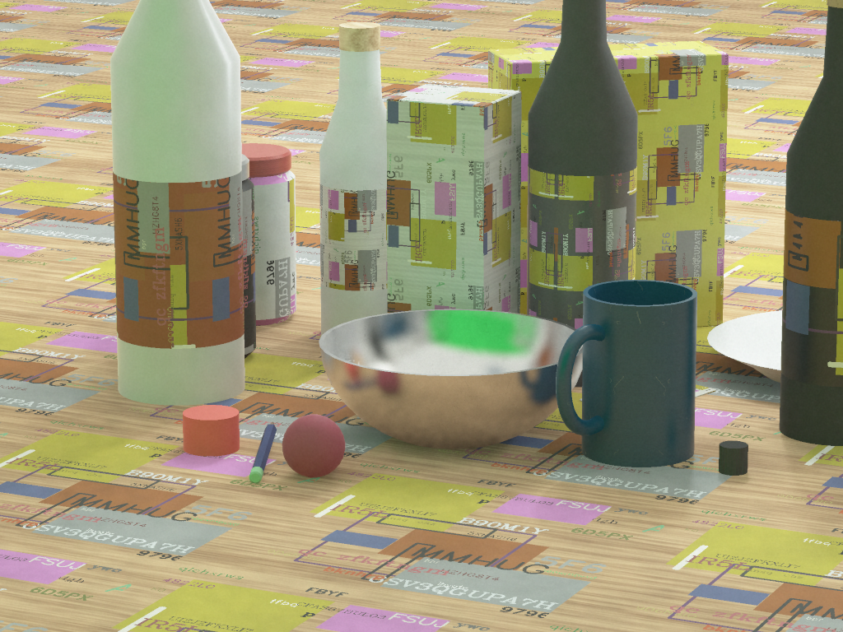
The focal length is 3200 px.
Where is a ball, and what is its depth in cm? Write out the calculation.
Pixel: (314, 446)
Edge pixels: (313, 414), (313, 477)
Size in pixels = 477 - 414 = 63 px
Real size ≈ 4.0 cm
Distance from the camera = focal length × real size / size in pixels = 3200 × 4.0 / 63 = 203.2 cm
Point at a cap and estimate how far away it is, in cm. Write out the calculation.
Pixel: (733, 457)
Edge pixels: (733, 441), (733, 475)
Size in pixels = 475 - 441 = 34 px
Real size ≈ 2.1 cm
Distance from the camera = focal length × real size / size in pixels = 3200 × 2.1 / 34 = 197.6 cm
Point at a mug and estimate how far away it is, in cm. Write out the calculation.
Pixel: (633, 374)
Edge pixels: (624, 466), (627, 280)
Size in pixels = √((627 - 624)² + (466 - 280)²) = 186 px
Real size ≈ 12.6 cm
Distance from the camera = focal length × real size / size in pixels = 3200 × 12.6 / 186 = 216.8 cm
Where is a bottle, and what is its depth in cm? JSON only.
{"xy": [355, 185], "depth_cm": 232.2}
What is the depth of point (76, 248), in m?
2.660
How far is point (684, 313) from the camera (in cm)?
203.1
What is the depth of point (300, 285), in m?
2.531
